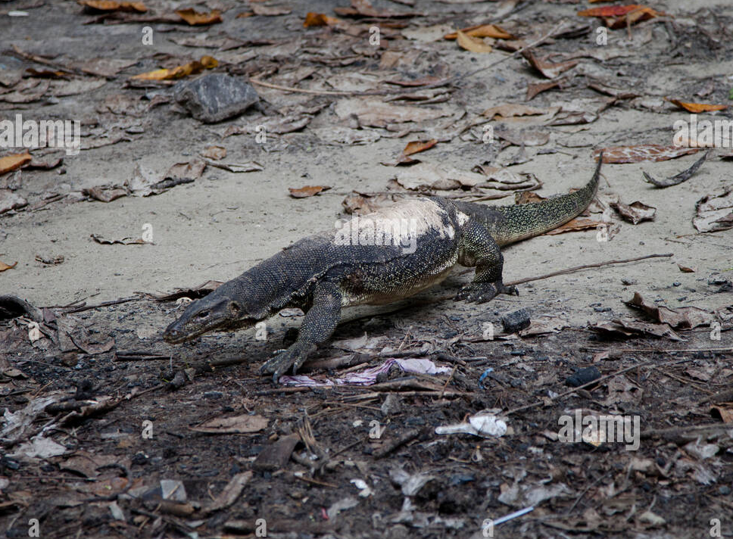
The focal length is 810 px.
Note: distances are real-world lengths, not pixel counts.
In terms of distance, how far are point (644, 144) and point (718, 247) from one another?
6.75 ft

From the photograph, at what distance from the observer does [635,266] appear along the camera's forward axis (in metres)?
5.55

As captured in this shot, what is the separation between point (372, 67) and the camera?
9.12 m

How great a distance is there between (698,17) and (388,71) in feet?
12.5

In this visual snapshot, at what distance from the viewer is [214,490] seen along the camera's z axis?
347cm

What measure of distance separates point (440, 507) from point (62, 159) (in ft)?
19.6

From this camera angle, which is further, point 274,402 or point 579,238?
point 579,238

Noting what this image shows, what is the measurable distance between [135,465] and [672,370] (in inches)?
106

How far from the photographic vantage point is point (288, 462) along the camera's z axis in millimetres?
3607

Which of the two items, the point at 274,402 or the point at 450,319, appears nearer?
the point at 274,402

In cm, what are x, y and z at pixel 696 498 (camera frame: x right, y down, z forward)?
(134, 93, 326)

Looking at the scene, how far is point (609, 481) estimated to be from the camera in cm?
338

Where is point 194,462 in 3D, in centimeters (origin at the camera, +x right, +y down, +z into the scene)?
(-78, 88, 367)

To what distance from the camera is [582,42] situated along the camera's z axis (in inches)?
369

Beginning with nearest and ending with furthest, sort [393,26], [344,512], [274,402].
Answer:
[344,512] → [274,402] → [393,26]

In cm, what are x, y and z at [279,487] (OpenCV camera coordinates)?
(-38, 94, 346)

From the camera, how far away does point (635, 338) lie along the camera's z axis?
4499 mm

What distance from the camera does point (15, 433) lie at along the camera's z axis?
13.1 feet

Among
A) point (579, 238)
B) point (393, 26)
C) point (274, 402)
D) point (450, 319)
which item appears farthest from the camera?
point (393, 26)

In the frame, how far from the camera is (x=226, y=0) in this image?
10808 mm

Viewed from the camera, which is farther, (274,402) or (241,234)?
(241,234)

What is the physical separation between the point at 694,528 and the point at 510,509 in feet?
2.30

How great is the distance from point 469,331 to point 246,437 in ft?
5.34
